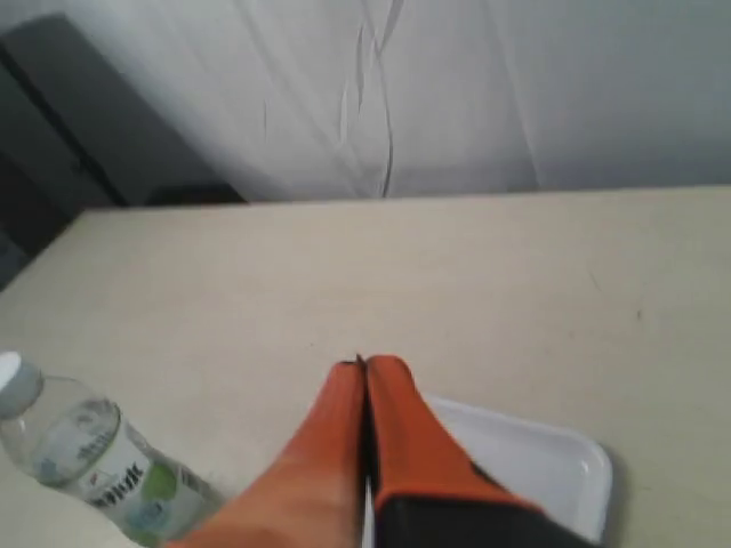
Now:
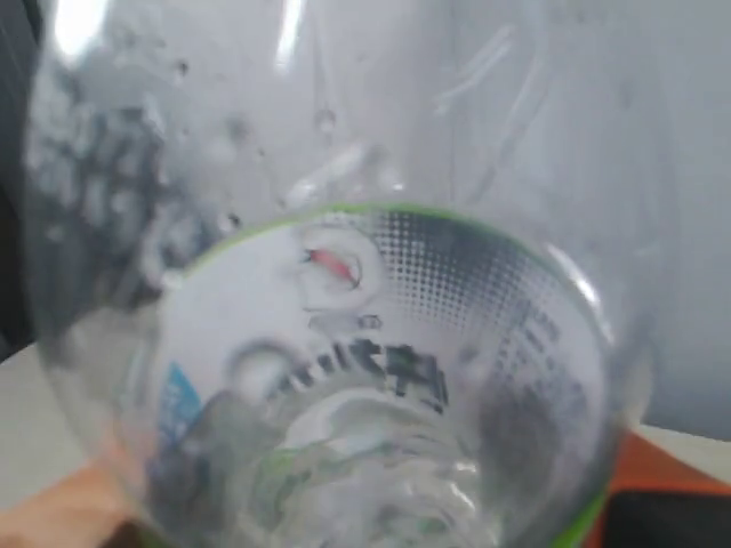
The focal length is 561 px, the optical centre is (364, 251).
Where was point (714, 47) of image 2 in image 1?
out of view
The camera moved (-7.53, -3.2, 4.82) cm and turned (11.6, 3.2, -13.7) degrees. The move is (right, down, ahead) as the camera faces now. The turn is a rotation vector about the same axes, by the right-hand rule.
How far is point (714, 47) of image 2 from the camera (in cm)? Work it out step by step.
In image 1: out of view, so can't triangulate
Estimated depth: about 48.9 cm
